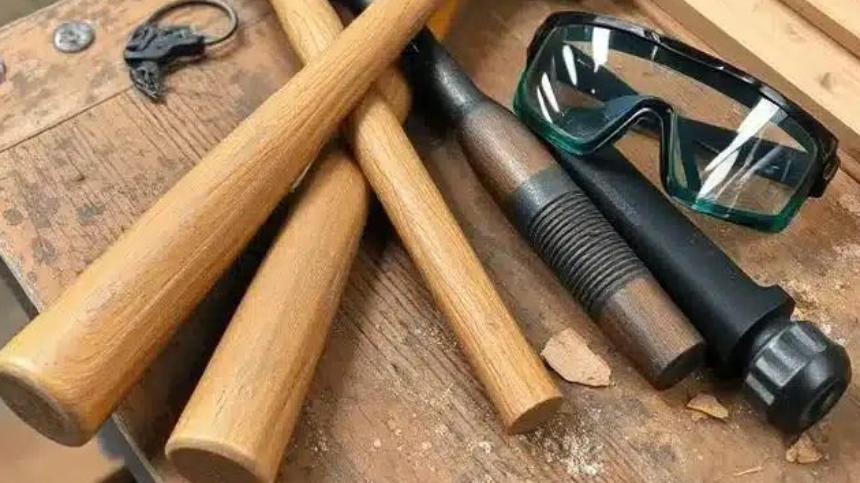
grip width for the black metal clip at pixel [169, 45]: 2.7 centimetres
which bigger the wood chip at pixel [575, 359] vs the black metal clip at pixel [169, 45]: The black metal clip
the black rubber grip at pixel [680, 255] depth: 59.9 centimetres
the black knob end cap at pixel [796, 374] grasp width: 4.3 centimetres
